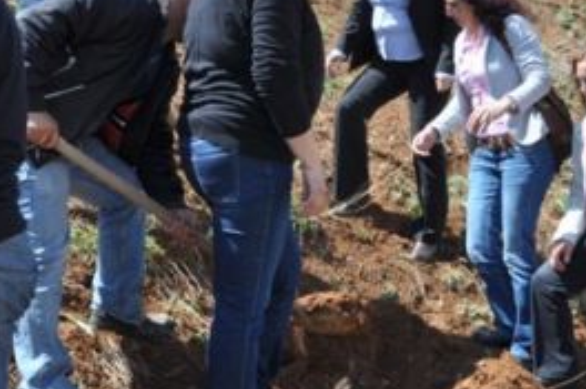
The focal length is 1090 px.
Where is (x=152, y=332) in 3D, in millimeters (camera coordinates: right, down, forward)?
(-549, 537, 4280)

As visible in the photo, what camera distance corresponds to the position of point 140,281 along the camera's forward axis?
13.8 ft

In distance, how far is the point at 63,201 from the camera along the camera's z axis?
142 inches

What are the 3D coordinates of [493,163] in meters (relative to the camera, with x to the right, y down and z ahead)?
(0.89, -0.14, 4.81)

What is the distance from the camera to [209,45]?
11.3ft

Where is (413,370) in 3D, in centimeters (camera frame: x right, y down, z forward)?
(54, 78, 482)

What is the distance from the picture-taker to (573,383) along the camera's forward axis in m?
4.74

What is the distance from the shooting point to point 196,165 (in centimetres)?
346

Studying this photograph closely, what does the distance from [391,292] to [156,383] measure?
5.13 feet

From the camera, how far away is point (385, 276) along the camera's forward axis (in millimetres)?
5413

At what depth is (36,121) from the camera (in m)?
3.34

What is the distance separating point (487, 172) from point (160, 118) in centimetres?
158

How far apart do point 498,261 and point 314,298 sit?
851mm

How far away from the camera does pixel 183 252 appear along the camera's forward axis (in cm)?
489

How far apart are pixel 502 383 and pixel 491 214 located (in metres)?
0.77

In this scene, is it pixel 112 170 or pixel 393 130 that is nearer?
pixel 112 170

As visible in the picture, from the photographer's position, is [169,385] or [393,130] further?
[393,130]

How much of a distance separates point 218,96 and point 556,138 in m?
1.88

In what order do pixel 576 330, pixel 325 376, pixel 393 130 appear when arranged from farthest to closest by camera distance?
pixel 393 130, pixel 576 330, pixel 325 376

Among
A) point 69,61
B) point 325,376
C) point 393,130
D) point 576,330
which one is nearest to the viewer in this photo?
point 69,61

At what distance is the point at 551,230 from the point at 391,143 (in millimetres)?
1152

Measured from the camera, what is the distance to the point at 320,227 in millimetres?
5686

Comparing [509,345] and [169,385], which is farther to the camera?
[509,345]
